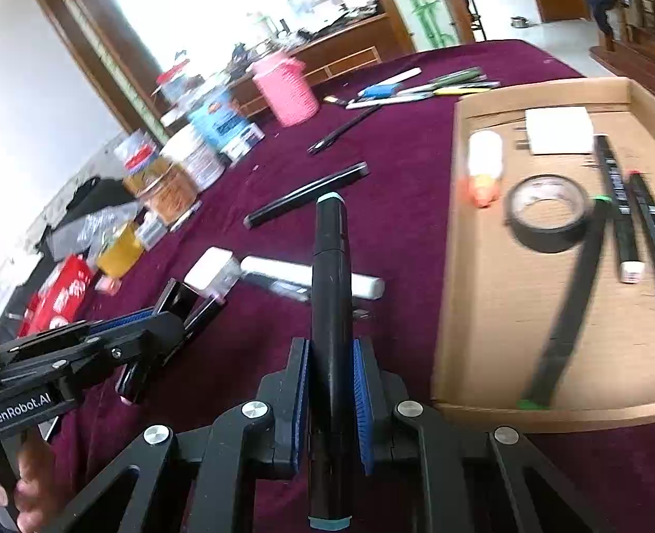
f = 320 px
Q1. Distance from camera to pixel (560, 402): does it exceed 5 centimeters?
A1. Yes

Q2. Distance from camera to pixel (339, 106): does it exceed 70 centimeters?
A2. No

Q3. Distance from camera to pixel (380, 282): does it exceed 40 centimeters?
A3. No

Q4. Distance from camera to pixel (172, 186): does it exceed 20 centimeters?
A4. Yes

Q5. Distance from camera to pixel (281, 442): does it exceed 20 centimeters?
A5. No

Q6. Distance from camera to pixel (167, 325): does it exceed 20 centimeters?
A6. No

